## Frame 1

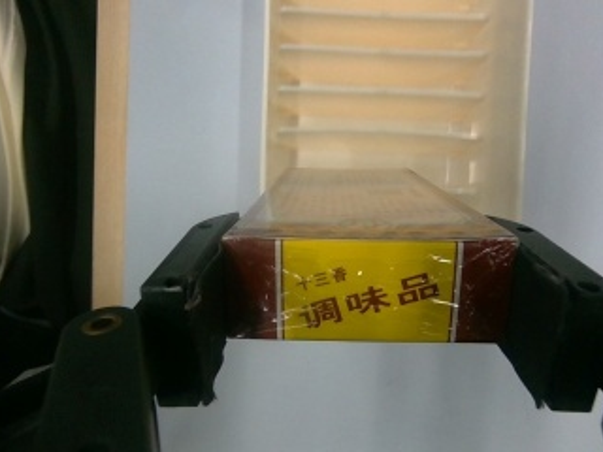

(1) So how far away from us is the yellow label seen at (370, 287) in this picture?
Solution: 3.2 inches
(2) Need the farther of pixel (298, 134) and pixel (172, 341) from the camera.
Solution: pixel (298, 134)
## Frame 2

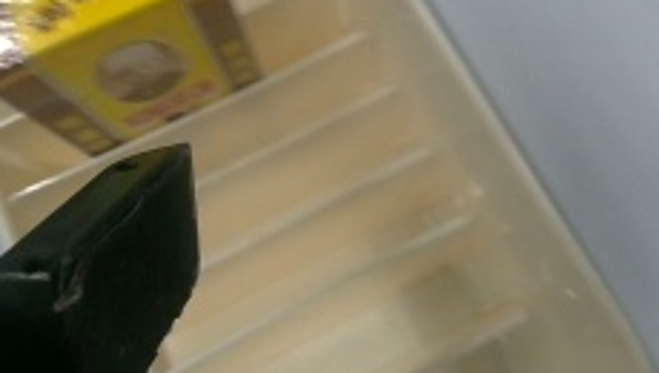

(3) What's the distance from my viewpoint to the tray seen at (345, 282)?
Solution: 8.9 inches
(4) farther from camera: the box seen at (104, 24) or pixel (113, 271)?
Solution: the box seen at (104, 24)
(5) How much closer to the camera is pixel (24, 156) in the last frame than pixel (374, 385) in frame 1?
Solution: 3.7 inches
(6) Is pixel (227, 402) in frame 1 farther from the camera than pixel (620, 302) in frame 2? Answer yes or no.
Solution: yes
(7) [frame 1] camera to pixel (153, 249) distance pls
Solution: 12.6 inches
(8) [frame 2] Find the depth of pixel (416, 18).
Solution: 6.8 inches
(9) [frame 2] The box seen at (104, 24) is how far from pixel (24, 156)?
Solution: 4.0 inches
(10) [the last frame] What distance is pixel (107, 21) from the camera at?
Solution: 5.6 inches
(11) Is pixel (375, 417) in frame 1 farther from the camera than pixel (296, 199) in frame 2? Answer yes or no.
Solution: yes
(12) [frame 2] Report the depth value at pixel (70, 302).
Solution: 2.6 inches
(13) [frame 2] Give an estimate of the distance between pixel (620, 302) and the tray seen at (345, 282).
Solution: 4.3 inches
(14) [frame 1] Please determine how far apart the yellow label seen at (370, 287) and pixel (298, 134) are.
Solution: 7.7 inches
